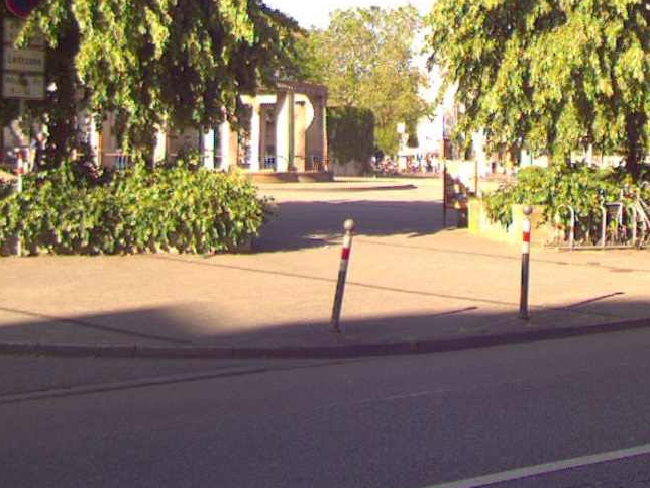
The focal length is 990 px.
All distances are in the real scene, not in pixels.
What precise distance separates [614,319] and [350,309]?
2564 millimetres

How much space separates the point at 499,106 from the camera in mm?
16548

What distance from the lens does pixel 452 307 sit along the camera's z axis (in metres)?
9.89

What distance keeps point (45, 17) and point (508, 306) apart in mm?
7282

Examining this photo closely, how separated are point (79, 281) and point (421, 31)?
337 inches

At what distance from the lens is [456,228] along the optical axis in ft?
56.8

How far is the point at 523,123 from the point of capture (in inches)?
649

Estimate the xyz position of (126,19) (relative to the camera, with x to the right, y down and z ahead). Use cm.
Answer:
(-260, -285, 1309)

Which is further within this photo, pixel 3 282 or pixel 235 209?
pixel 235 209

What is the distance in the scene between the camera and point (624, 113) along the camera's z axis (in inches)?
644

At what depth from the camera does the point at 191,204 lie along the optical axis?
14.1 meters

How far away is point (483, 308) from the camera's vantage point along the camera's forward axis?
32.2 feet

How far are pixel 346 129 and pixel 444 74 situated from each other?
182 ft

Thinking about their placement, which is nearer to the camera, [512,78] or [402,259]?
[402,259]

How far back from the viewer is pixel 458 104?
18918mm

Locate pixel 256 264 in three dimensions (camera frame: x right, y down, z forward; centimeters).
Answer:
(-82, 23, 1250)

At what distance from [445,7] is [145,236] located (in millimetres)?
6798

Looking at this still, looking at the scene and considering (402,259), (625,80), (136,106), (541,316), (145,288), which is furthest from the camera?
(625,80)

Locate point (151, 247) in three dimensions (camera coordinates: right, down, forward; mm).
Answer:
(-2423, 16, 14252)

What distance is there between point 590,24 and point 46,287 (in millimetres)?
8947

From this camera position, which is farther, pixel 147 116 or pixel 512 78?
pixel 512 78

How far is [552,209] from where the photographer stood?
15914mm

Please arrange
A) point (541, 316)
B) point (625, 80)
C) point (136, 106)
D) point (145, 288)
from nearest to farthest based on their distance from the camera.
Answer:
point (541, 316)
point (145, 288)
point (136, 106)
point (625, 80)
